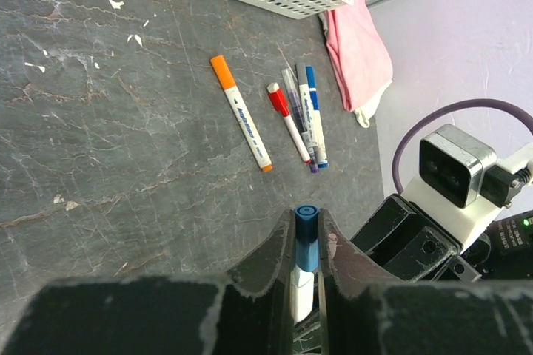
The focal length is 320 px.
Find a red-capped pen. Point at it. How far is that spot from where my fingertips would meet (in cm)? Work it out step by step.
Where the fingertips would meet: at (307, 218), depth ≈ 14.9 cm
Red-capped pen: at (277, 97), depth ≈ 37.0 cm
Forward = object depth - fingertip depth = 37.0 - 14.9 = 22.1 cm
Right of the fingertips ≈ -3.8 cm
Down from the fingertips ≈ -11.2 cm
Distance = √(forward² + right² + down²) = √(22.1² + (-3.8)² + (-11.2)²) = 25.1 cm
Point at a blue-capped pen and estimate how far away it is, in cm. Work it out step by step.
Location: (320, 151)
Opposite edges: (307, 66), (323, 168)
Apparent span = √((323 - 307)² + (168 - 66)²) = 103 px
Physical span ≈ 14.4 cm
Depth = focal length · physical span / apparent span = 320 · 14.4 / 103 = 44.7 cm
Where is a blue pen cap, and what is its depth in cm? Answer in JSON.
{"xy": [307, 212], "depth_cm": 14.5}
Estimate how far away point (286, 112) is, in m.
0.382
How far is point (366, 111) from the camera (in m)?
0.625
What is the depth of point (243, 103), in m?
0.314
